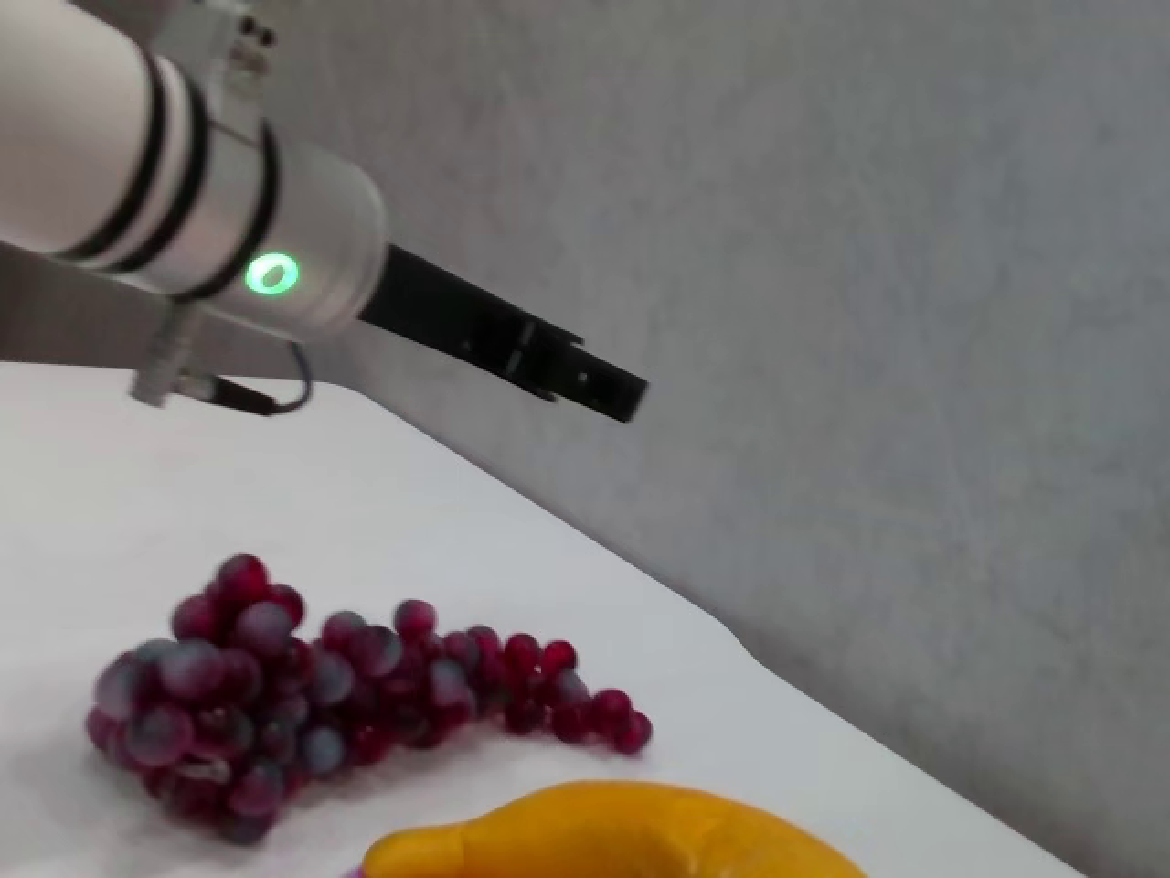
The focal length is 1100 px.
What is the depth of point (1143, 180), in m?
0.603
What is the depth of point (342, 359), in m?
1.029
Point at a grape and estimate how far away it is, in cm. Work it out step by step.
Location: (192, 668)
Endpoints: (191, 641), (191, 699)
Size in pixels = 699 - 641 = 58 px
Real size ≈ 2.1 cm
Distance from the camera = focal length · real size / size in pixels = 1100 · 2.1 / 58 = 39.8 cm
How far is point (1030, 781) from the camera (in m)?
0.634
